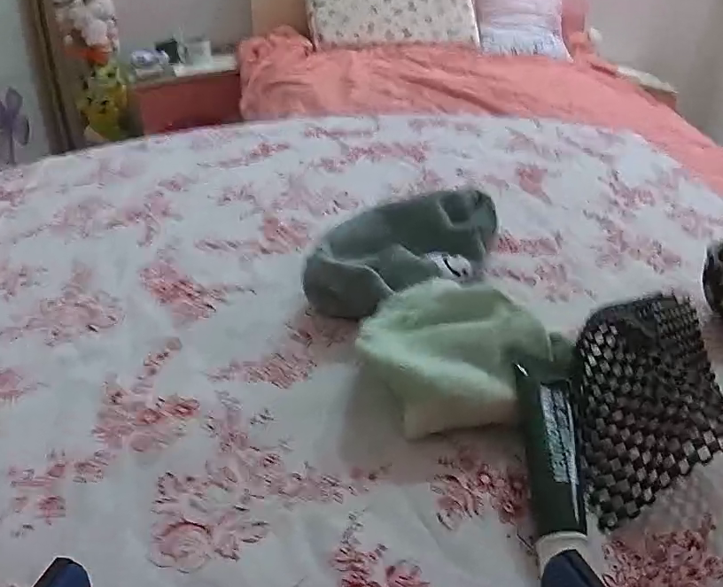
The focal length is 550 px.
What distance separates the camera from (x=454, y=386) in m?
0.173

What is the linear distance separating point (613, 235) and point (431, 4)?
81.70 inches

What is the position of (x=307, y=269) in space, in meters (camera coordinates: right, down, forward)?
(-0.023, -0.010, 0.230)

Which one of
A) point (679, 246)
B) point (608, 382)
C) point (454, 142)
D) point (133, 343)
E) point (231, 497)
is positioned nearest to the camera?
point (231, 497)

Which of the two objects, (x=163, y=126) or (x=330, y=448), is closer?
(x=330, y=448)

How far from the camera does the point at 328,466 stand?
170mm

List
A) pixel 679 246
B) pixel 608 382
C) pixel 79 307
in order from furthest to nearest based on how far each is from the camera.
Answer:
1. pixel 679 246
2. pixel 79 307
3. pixel 608 382

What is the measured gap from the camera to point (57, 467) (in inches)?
6.42

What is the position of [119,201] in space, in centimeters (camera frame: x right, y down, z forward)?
(-15.6, -6.6, 33.3)

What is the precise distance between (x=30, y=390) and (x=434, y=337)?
162 mm

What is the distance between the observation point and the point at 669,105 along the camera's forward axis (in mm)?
2328

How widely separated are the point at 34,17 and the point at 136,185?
7.290 feet

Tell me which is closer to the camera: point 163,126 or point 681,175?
point 681,175

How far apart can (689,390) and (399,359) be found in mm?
106

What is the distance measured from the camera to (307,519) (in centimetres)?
15.3

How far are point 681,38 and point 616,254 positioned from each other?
3152mm

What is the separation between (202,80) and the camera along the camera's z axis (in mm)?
1919

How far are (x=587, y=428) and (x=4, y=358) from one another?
0.241 meters

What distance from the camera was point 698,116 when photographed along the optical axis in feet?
9.155

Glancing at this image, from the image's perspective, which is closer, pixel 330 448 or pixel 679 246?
pixel 330 448

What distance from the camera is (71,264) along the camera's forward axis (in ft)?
0.889

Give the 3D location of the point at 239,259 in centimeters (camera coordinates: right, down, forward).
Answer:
(-6.0, -1.8, 26.8)

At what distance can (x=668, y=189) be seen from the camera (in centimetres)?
38.9
